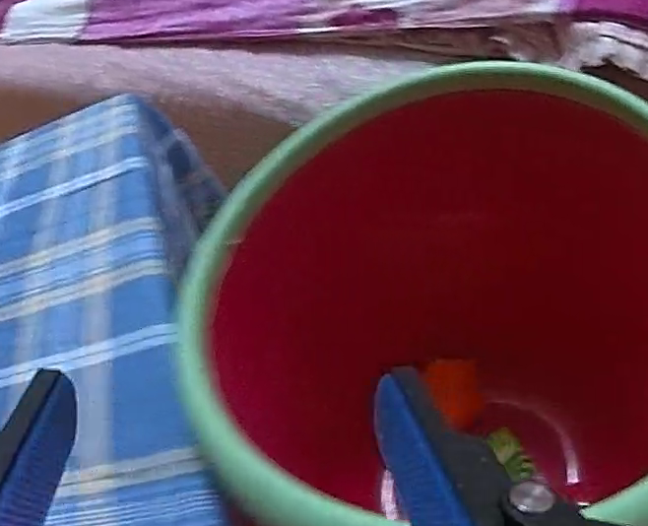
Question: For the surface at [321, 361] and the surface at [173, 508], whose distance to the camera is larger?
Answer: the surface at [321, 361]

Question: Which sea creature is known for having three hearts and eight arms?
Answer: The octopus.

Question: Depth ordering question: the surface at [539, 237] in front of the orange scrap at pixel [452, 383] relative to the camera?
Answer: yes

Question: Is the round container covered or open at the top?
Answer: The container is open at the top.

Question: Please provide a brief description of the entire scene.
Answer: A gripper with blue and black fingers is positioned over a round container with a red interior and a light green rim, which holds a small orange item and a small green item. A blue plaid cloth lies to the left, and a purple and white fabric is visible along the top of the view.

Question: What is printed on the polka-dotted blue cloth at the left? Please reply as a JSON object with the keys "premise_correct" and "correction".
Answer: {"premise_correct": false, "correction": "The blue cloth at the left has a plaid pattern of pale stripes, not polka dots."}

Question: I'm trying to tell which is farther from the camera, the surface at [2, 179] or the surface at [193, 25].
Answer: the surface at [193, 25]

